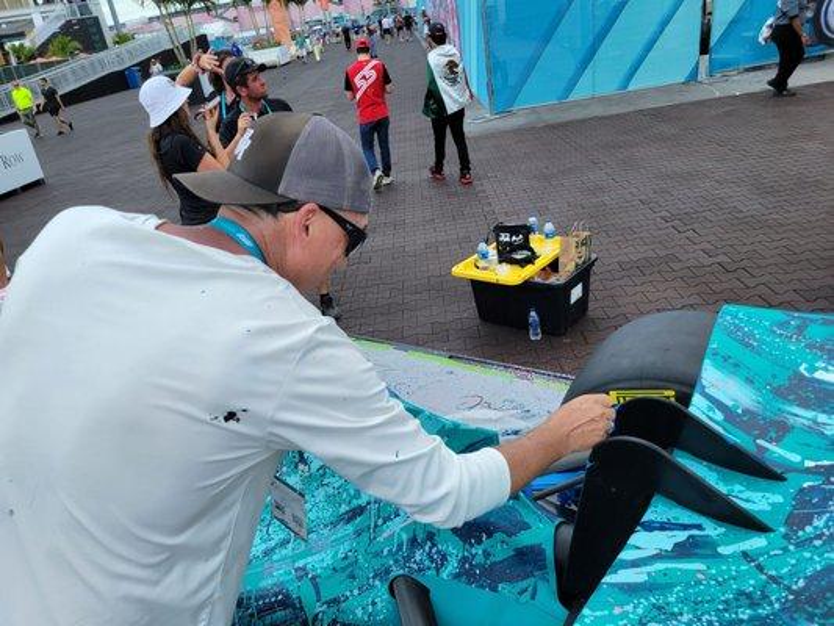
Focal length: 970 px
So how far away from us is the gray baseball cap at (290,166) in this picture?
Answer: 1.39 metres or so.
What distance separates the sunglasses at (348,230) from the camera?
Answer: 1.44 metres or so.
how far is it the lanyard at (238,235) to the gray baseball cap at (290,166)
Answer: About 0.12 metres, straight-line.
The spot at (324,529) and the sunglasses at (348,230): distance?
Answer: It's about 0.51 metres.
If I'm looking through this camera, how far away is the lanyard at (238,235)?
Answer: It's about 1.39 metres away.
